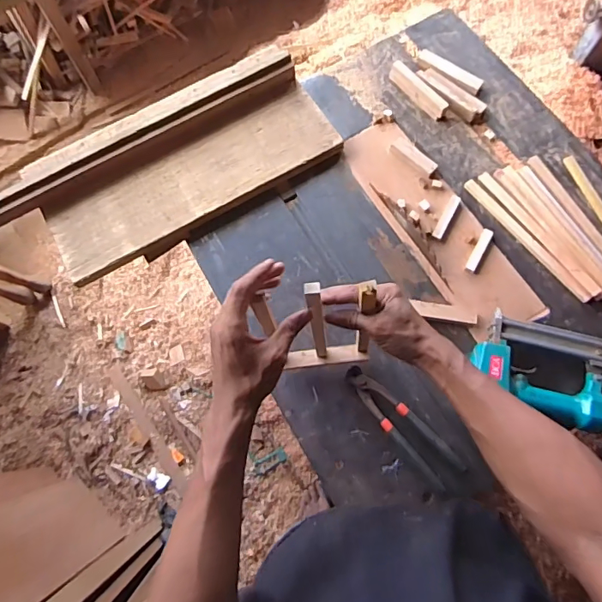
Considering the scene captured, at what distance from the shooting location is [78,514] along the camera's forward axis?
4.355 feet

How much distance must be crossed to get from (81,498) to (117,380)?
0.35 m

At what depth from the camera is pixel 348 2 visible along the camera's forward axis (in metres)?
1.96

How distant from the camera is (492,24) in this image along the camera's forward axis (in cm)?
185.5

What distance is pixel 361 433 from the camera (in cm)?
74.9

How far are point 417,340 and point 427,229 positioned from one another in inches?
15.20

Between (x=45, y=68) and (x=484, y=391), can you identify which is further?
(x=45, y=68)

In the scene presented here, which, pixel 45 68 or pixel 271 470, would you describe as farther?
pixel 45 68

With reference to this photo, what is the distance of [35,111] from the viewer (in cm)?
182.5

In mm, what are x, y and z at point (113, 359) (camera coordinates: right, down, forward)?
(-593, 186, 1529)

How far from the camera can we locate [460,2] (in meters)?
1.93

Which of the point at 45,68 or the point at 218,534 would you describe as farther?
the point at 45,68

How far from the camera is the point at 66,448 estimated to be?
1483 millimetres

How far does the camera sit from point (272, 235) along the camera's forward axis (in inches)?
34.07

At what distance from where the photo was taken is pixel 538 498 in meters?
0.43

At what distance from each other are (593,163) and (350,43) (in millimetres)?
1298

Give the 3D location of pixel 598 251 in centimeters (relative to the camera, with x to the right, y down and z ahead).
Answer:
(50.4, -8.3, 81.8)

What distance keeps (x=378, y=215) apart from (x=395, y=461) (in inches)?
16.57

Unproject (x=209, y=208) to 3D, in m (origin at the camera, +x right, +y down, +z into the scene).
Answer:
(-0.161, -0.163, 0.852)

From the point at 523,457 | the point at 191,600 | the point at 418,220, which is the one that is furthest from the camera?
the point at 418,220

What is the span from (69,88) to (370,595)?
2070 millimetres

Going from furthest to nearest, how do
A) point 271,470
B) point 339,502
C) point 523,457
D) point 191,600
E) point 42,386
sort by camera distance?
point 42,386 → point 271,470 → point 339,502 → point 523,457 → point 191,600

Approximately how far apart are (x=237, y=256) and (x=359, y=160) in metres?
0.29
